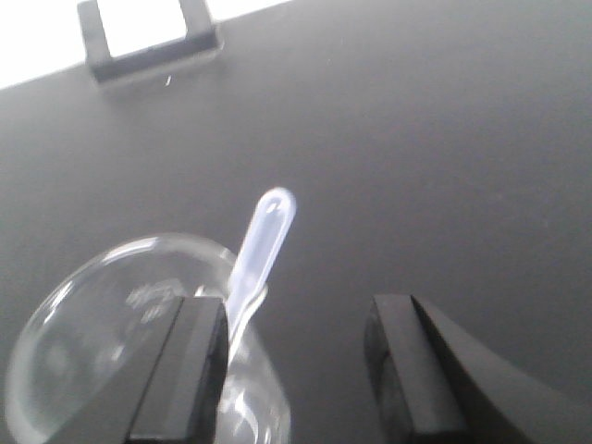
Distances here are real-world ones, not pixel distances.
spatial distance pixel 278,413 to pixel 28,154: 389 millimeters
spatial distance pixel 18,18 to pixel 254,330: 522 millimeters
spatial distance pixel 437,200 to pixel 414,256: 51 millimeters
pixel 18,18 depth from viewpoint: 550 millimeters
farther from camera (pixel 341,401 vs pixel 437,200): pixel 437,200
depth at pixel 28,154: 462 millimeters
